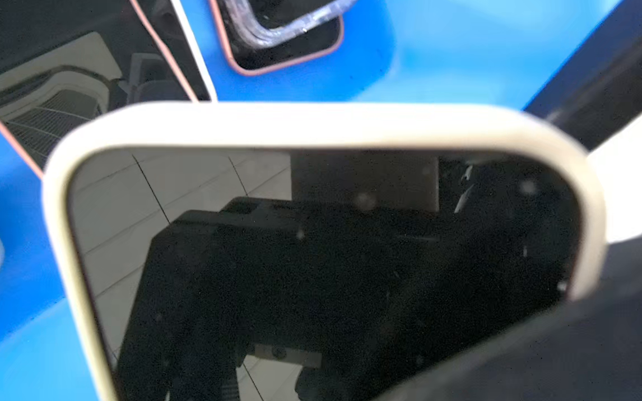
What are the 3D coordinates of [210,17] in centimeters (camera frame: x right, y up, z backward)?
(-5.6, 8.7, -18.4)

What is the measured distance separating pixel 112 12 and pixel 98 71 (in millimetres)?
23

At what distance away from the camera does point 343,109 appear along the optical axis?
0.054 metres

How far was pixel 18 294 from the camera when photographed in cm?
18.0

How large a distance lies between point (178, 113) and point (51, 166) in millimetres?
21

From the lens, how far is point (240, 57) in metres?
0.195

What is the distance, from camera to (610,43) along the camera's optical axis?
6.8 cm

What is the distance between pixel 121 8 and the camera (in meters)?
0.149

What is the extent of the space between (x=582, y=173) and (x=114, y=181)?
6.6 centimetres

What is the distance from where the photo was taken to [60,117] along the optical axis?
5.84 inches

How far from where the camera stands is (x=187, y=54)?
16.5cm

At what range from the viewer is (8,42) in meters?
0.135

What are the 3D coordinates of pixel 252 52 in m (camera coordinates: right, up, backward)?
(-0.037, 0.074, -0.197)

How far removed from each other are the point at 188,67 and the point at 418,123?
14.3cm

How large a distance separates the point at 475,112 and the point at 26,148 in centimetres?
16.6

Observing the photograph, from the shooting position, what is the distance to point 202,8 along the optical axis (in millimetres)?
180

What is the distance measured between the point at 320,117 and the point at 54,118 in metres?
0.145

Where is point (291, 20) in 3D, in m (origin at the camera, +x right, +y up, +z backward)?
(-0.014, 0.083, -0.182)
